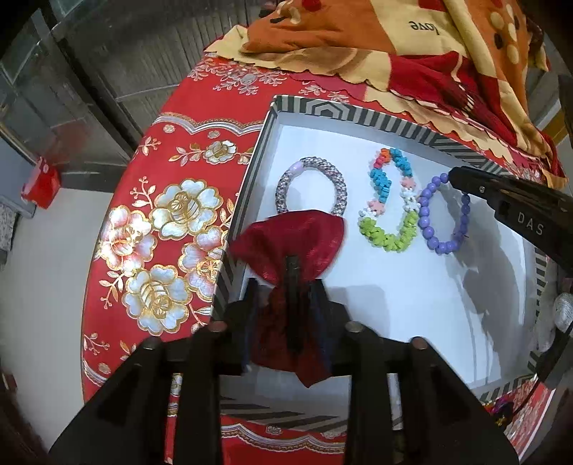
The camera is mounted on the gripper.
> Between the white tray at 376,297 and the dark red pouch at 290,236, how far is it (mm)? Just the number.
77
> camera to the white tray at 376,297 distance pls
(Unit: mm) Just the number.
143
> distance camera the red floral tablecloth at 161,229
(Unit: mm) Just the number.
162
> What's the depth to the point at 310,92 (mm)? Just the number.
213
> Which is the far one, the point at 138,93 or the point at 165,200?
point at 138,93
